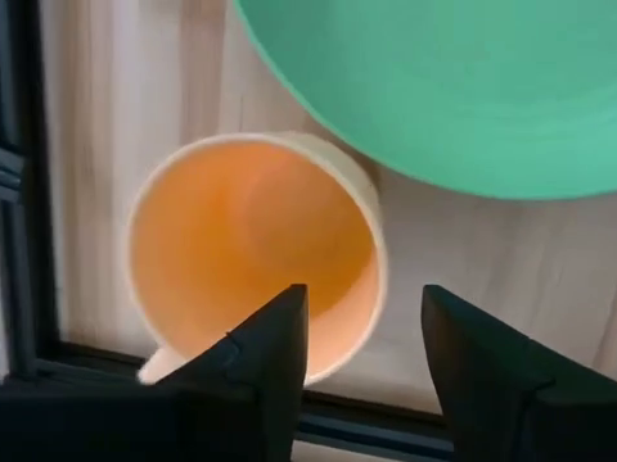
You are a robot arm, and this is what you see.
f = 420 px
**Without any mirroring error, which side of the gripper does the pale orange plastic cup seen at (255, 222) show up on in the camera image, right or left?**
left

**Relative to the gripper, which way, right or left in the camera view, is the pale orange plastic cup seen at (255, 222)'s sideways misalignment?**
left

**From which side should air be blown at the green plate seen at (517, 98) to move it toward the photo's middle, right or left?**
right

